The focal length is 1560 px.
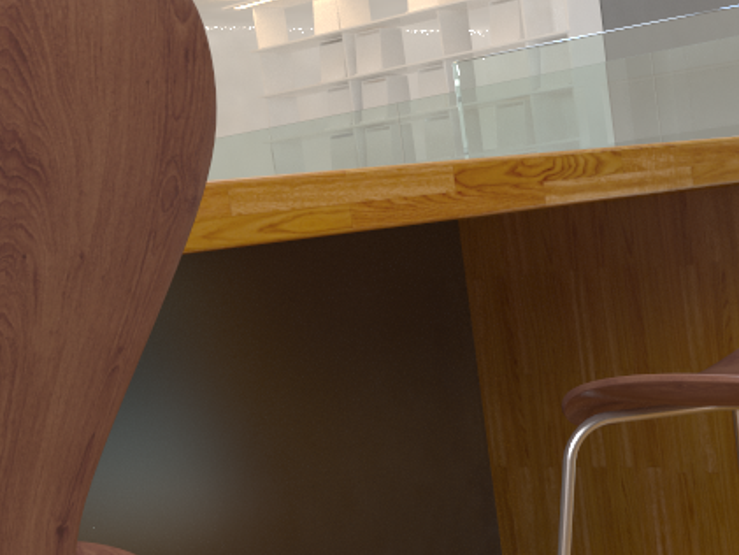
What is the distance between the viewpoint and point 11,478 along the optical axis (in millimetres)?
694

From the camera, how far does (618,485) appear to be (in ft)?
7.36

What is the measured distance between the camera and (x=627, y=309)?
2198mm

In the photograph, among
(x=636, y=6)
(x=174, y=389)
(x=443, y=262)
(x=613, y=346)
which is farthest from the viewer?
(x=636, y=6)

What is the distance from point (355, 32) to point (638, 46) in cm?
895

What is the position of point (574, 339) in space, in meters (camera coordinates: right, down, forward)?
(0.30, 0.09, 2.27)

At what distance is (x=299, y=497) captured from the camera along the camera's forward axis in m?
2.14

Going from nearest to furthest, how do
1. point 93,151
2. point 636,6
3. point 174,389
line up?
point 93,151 < point 174,389 < point 636,6

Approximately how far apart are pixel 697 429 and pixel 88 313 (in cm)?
155

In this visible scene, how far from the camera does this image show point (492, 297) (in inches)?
93.4

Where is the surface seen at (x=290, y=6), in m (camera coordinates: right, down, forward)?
(-0.57, -1.99, 11.77)

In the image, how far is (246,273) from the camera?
2103mm

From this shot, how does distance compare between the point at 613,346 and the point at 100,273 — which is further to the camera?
the point at 613,346

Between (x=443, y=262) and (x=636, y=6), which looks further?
(x=636, y=6)

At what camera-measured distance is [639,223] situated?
2165mm

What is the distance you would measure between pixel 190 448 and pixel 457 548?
0.53 metres

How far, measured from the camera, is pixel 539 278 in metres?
2.30

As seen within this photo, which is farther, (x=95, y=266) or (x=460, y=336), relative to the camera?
(x=460, y=336)

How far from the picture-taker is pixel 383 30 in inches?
428

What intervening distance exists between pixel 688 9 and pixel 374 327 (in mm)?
8778

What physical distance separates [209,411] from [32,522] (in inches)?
52.7

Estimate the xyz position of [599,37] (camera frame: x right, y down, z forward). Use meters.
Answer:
(0.34, -0.35, 2.29)

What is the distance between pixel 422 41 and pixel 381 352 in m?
12.8
